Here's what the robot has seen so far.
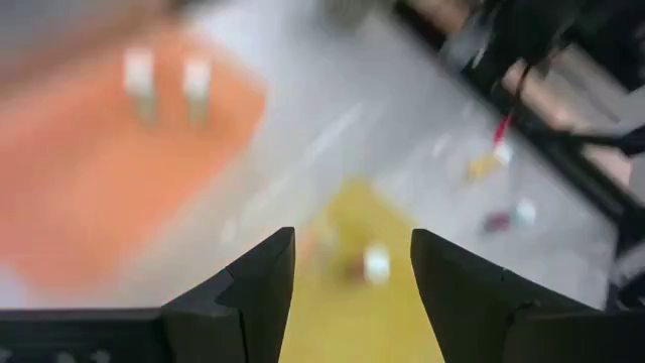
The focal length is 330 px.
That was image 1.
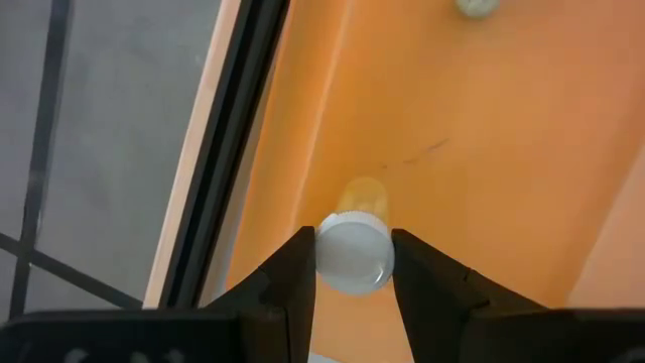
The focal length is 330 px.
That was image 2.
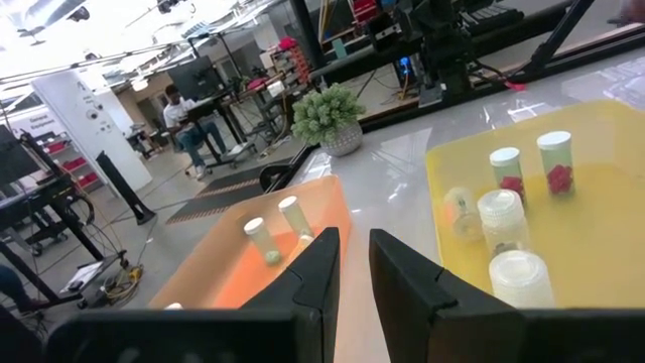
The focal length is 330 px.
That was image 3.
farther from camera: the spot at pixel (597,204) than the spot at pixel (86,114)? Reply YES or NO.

NO

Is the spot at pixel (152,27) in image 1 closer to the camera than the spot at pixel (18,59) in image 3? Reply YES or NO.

YES

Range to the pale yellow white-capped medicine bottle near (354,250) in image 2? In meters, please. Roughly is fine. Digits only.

0.11

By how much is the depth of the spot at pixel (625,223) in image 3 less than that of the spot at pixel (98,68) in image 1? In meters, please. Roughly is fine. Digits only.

0.09

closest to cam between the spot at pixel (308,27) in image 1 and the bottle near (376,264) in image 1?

bottle near (376,264) in image 1

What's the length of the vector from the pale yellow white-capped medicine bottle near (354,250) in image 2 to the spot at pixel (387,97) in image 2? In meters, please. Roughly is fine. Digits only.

0.12

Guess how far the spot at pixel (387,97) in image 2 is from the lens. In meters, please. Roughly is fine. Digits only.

0.20

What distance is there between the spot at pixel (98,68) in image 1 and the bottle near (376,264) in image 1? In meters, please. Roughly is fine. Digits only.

0.38

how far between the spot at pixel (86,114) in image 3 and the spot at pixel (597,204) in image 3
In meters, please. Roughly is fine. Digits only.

5.28

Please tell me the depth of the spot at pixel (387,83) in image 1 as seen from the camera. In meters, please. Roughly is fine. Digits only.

0.52

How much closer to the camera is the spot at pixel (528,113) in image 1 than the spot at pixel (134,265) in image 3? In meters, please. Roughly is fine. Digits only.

2.15

